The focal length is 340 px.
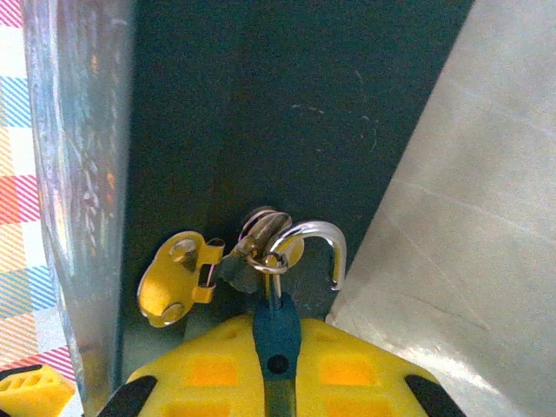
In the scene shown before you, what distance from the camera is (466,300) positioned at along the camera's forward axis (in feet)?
0.28

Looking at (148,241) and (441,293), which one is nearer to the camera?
(148,241)

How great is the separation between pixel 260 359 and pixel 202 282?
0.067 feet

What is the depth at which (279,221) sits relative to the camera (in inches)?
2.93

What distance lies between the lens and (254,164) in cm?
6.6

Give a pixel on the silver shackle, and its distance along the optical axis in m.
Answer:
[315,228], 0.076 m

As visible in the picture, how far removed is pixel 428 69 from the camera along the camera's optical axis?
78mm

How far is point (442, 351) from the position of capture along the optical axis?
92 millimetres

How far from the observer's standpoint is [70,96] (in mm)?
80

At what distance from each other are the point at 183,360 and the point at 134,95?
5.2 cm

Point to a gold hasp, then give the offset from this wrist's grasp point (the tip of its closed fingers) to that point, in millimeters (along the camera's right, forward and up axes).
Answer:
[174,279], offset (-21, -24, 21)

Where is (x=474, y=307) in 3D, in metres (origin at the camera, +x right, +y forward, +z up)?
(0.050, 0.084, -0.025)

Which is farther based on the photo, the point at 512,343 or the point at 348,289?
the point at 348,289

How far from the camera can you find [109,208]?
0.07m

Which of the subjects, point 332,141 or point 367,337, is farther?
point 367,337

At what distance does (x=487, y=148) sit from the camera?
78 millimetres

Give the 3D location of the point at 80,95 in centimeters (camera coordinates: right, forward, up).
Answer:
(-4.1, 7.2, 2.4)

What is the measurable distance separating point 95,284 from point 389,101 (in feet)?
0.27

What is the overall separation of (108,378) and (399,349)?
8.2 cm
